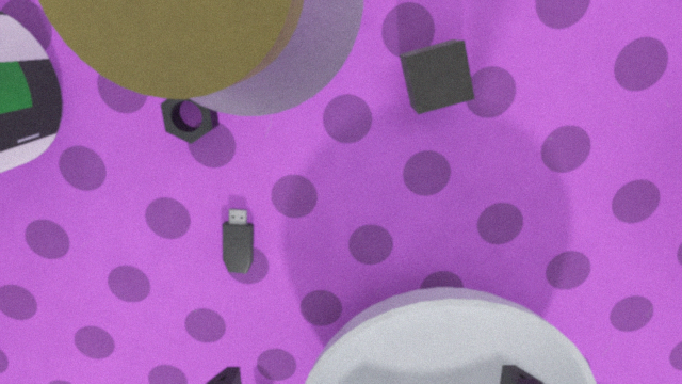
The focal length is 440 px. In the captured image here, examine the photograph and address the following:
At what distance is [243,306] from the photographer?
21.5 centimetres

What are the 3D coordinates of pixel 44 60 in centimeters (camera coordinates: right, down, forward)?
(-11.5, -5.1, 16.9)

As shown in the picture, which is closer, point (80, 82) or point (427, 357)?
point (80, 82)

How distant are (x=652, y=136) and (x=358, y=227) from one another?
13.0cm

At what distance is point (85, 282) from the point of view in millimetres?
212

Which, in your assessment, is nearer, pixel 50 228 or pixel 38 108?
pixel 38 108

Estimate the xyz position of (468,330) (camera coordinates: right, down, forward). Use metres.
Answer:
(0.062, 0.067, 0.213)

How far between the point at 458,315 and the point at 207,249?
0.405 ft

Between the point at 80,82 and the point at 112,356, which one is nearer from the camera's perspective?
the point at 80,82

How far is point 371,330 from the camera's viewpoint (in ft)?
0.690

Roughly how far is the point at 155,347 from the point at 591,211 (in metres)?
0.221

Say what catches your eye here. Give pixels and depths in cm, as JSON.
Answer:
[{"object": "nut", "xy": [179, 124], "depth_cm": 18.0}, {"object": "bottle", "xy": [213, 47], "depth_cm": 5.1}, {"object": "plug", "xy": [238, 241], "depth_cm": 19.8}, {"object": "block", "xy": [437, 76], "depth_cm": 15.6}]

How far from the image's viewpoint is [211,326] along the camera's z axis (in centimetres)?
22.0

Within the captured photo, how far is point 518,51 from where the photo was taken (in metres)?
0.173

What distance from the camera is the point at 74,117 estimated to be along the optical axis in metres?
0.185

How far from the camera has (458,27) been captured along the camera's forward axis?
0.170m

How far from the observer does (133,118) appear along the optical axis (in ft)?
0.607

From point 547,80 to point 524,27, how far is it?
0.023 metres
